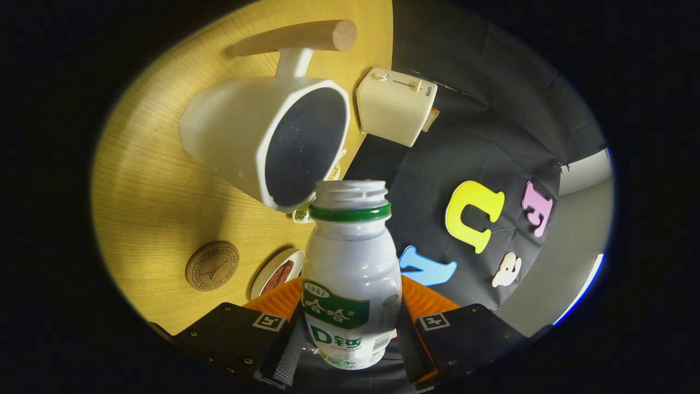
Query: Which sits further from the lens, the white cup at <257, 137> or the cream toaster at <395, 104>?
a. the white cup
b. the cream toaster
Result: b
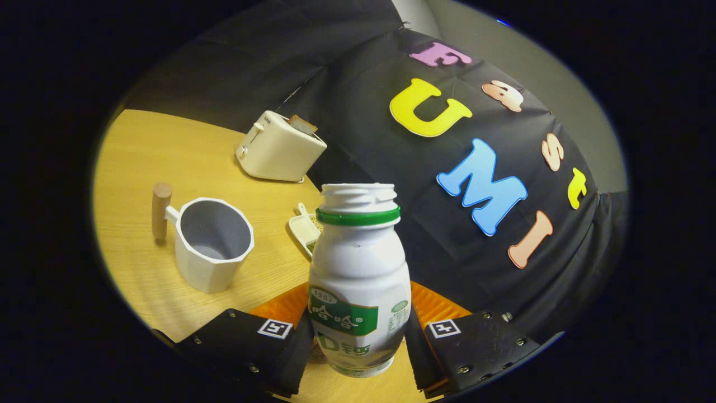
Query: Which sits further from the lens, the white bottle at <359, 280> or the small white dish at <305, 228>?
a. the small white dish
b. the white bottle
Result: a
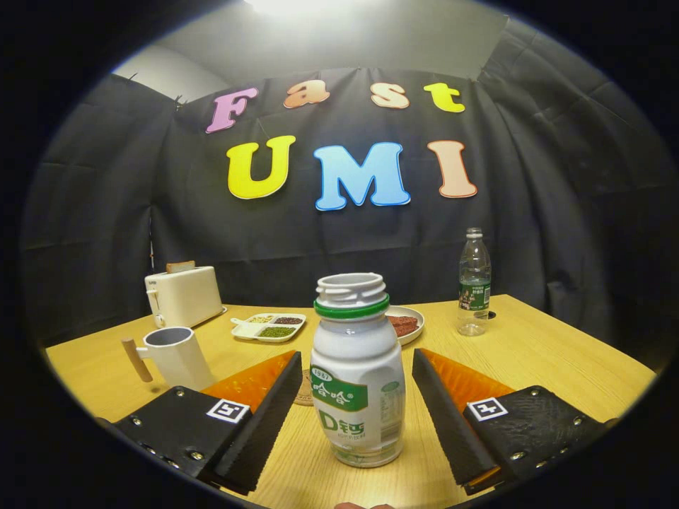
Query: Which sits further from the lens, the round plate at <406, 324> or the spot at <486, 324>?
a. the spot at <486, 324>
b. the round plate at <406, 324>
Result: b
